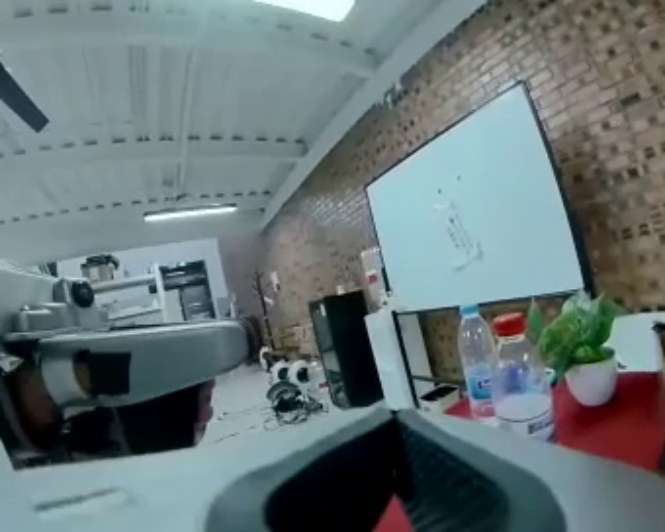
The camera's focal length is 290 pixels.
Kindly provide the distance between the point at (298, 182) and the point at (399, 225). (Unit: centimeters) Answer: 235.8 centimeters
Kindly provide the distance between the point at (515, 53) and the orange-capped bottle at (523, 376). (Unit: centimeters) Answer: 175.7 centimeters
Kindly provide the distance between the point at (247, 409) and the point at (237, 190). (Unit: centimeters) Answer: 318.0 centimeters
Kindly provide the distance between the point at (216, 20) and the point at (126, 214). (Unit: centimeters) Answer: 352.2 centimeters
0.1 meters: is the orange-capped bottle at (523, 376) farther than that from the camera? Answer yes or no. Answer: yes
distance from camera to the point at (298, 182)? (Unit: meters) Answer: 3.789 meters
